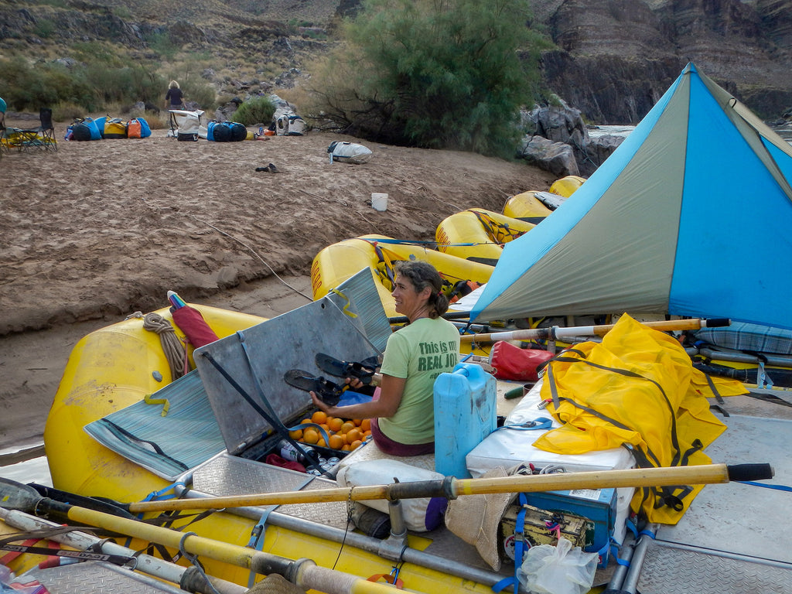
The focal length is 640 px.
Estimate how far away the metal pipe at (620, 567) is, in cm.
246.0
